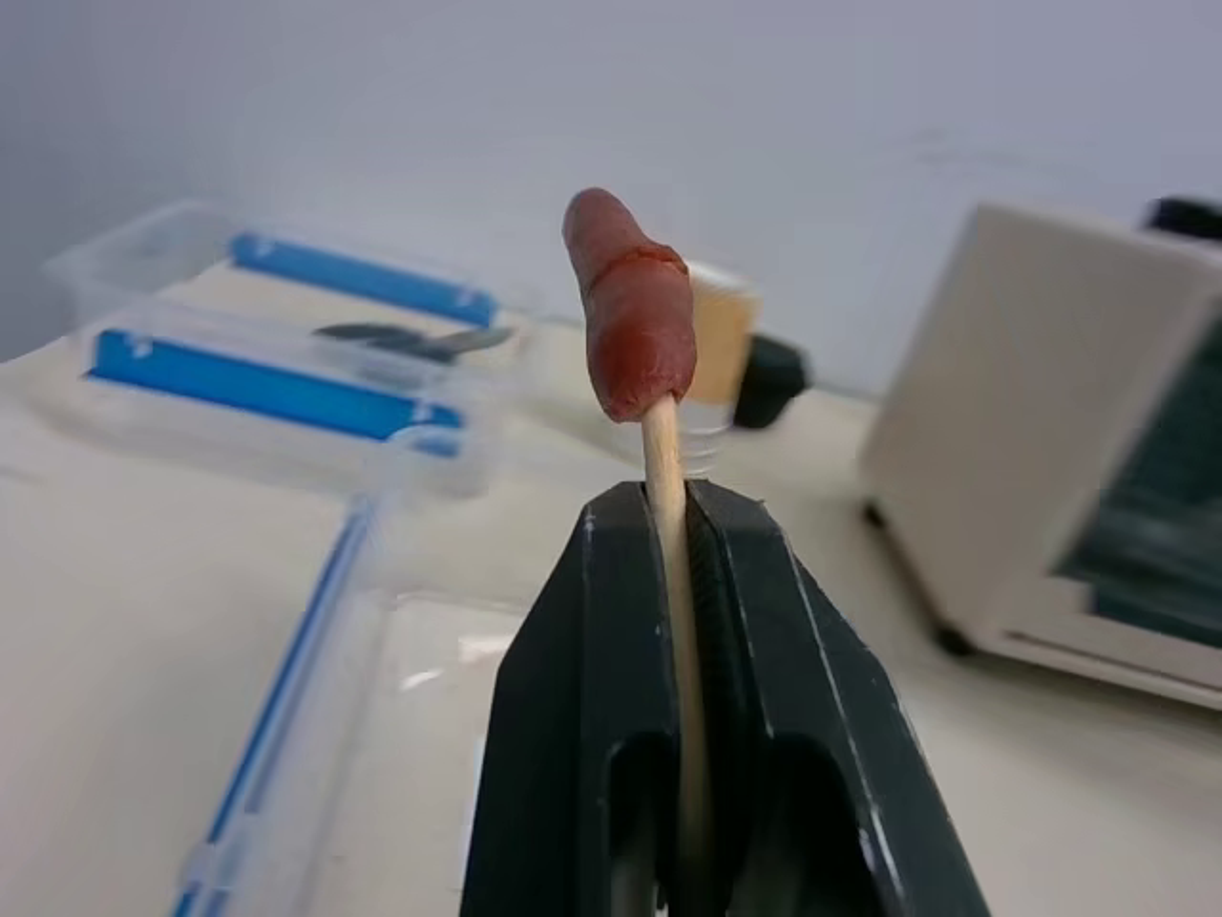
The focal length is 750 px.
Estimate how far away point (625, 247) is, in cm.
13.4
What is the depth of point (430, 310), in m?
0.459
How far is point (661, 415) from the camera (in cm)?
10.2
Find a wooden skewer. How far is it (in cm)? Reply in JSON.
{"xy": [659, 425], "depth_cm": 10.1}
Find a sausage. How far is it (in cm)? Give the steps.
Location: (634, 281)
Opposite edges: (585, 309), (690, 289)
Size in pixels = sqrt((690 - 585)^2 + (309 - 289)^2) = 107 px
True size: about 1.8 cm
Distance from the camera = focal length * true size / size in pixels = 750 * 1.8 / 107 = 12.6 cm
